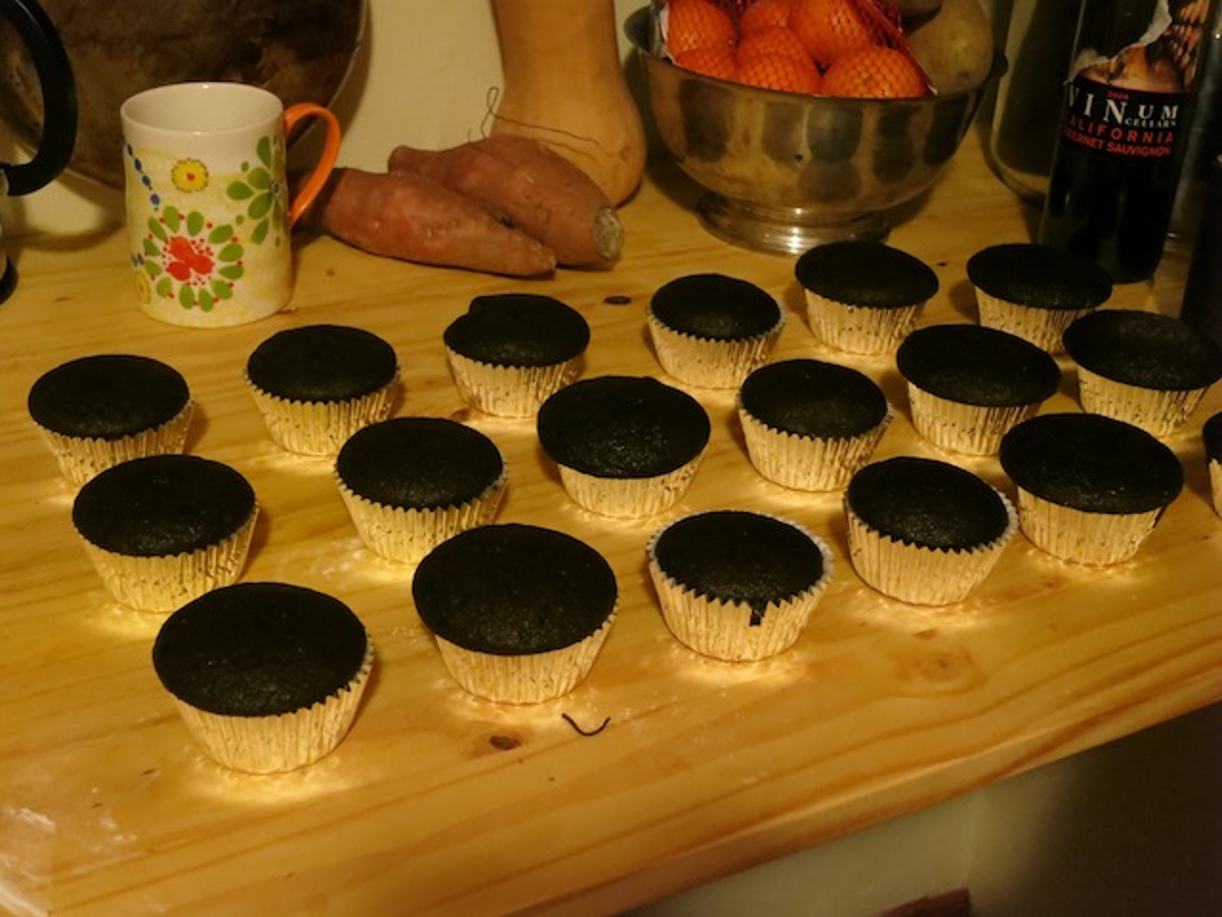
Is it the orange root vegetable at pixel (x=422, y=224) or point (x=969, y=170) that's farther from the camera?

Point (x=969, y=170), it's more distant.

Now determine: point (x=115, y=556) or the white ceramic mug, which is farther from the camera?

It's the white ceramic mug.

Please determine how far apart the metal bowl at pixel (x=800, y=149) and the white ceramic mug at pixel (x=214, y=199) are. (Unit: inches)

Around 11.4 inches.

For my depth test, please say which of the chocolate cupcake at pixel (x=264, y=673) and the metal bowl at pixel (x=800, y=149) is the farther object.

The metal bowl is further.

